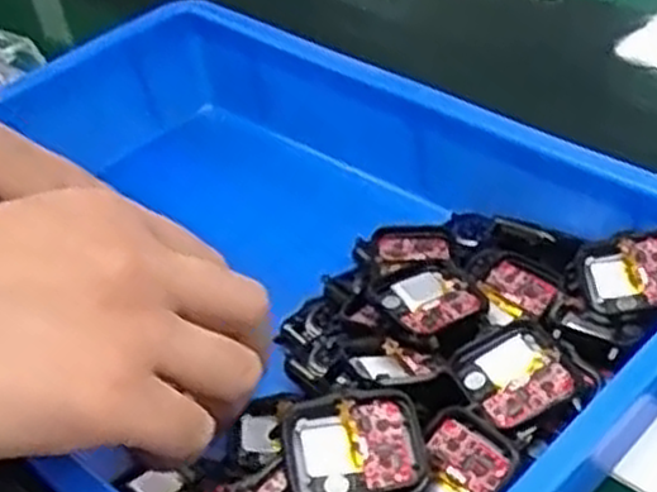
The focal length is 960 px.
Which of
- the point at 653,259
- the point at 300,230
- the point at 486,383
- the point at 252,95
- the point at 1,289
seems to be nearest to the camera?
the point at 1,289

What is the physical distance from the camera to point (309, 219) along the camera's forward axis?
637mm

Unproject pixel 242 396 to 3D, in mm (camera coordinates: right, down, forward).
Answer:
(-28, 51, 331)

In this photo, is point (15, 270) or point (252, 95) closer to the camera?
point (15, 270)

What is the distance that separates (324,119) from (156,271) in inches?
8.82

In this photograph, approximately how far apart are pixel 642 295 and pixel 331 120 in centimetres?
21.7

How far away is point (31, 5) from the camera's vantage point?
5.166ft

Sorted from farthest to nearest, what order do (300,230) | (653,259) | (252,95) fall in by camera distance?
(300,230), (252,95), (653,259)

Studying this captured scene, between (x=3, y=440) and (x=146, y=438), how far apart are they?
3.9cm

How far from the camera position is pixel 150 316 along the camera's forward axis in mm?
297

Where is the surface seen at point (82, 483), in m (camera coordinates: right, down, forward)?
(-0.070, 0.070, 0.294)

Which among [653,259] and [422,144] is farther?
[422,144]

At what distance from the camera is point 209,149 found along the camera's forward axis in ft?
1.963

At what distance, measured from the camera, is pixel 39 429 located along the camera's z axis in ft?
0.910

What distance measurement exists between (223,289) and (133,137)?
9.99 inches

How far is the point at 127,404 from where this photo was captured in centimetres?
28.7

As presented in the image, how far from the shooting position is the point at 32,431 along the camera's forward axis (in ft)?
0.909

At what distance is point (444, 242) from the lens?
0.426 m

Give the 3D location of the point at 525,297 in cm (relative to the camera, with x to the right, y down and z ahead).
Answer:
(8.0, 2.1, 38.1)

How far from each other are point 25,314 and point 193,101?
309 millimetres

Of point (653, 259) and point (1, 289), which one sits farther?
point (653, 259)

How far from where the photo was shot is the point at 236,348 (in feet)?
1.062

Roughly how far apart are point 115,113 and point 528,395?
32.2cm
